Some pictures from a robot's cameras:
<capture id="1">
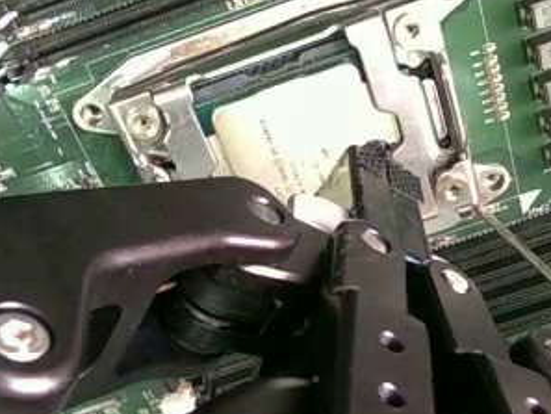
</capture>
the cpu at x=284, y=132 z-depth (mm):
185
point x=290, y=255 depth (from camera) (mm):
120
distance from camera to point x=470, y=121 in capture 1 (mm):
194
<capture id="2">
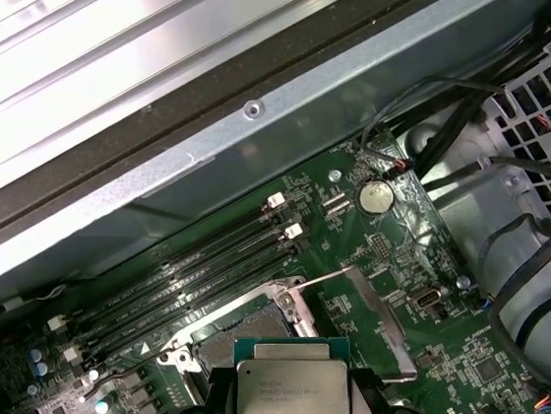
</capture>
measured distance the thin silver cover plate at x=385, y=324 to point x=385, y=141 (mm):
112
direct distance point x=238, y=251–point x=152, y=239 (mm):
51
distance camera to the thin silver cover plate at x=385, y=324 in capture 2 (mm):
234
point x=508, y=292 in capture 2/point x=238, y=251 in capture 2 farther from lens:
point x=238, y=251 in capture 2
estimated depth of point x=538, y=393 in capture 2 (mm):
230
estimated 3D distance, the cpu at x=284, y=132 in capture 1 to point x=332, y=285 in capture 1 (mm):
80
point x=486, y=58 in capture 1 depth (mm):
186
